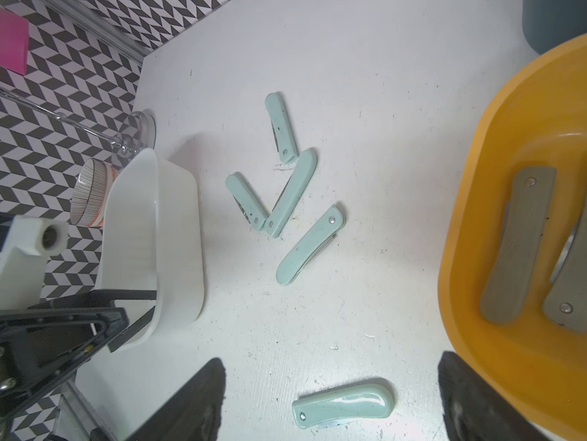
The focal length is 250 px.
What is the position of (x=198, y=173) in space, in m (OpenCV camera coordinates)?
(-0.143, -0.066, 0.383)

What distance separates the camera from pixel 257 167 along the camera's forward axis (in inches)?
12.21

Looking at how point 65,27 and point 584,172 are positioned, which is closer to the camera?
point 584,172

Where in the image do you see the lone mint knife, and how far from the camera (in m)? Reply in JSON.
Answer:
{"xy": [342, 405], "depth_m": 0.197}

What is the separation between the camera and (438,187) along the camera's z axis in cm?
19.0

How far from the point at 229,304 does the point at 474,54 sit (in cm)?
32.7

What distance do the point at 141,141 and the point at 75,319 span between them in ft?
1.343

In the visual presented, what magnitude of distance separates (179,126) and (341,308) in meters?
0.408

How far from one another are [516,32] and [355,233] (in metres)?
0.185

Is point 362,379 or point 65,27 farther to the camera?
point 65,27

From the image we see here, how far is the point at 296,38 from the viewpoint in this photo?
31.5 centimetres

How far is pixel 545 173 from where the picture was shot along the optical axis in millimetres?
151

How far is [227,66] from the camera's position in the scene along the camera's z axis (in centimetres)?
39.0

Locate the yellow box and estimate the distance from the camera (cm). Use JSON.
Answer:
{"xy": [504, 135], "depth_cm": 14.8}

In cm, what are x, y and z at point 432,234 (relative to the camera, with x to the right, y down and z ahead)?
(10.9, 1.0, 18.6)

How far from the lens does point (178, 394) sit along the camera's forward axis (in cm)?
7.5

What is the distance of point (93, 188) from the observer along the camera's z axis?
43.5 centimetres

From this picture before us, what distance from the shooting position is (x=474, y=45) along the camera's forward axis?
0.193 m

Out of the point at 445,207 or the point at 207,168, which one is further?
the point at 207,168
